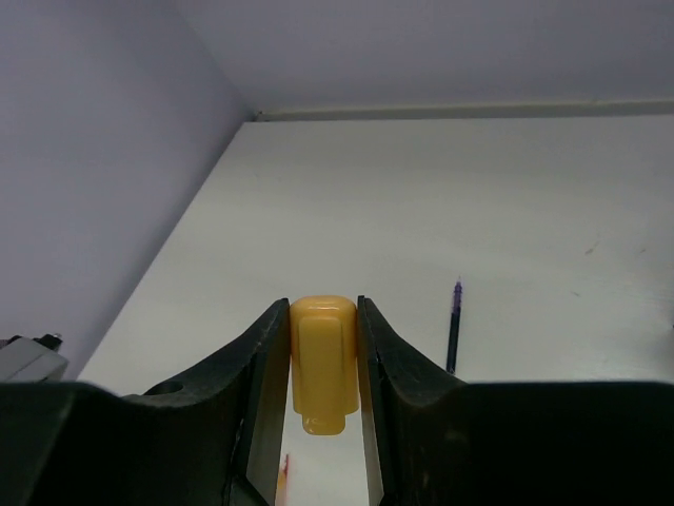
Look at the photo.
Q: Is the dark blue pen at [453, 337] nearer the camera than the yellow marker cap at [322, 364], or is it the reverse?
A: The yellow marker cap.
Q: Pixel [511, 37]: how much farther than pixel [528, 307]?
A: 9.0 centimeters.
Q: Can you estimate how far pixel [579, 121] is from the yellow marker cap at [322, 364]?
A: 51.8 centimeters.
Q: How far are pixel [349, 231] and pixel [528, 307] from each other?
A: 24.9 centimeters.
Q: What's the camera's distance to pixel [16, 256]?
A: 57.5 centimeters.
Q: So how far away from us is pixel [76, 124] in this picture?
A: 60.6 centimeters.
